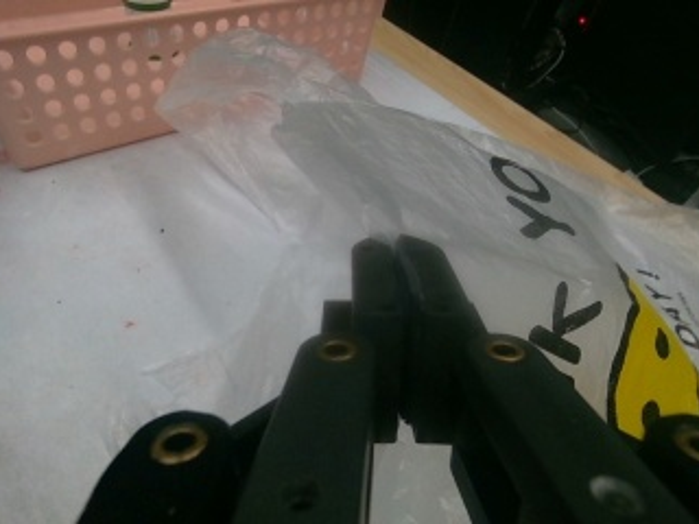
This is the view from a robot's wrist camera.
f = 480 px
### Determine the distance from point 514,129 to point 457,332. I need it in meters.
0.407 meters.

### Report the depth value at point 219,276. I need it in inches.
10.0 inches.

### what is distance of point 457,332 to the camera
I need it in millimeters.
78 millimeters.

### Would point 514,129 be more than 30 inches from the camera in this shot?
No.

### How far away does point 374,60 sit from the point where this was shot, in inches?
17.6 inches.

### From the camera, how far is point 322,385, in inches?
2.5 inches.

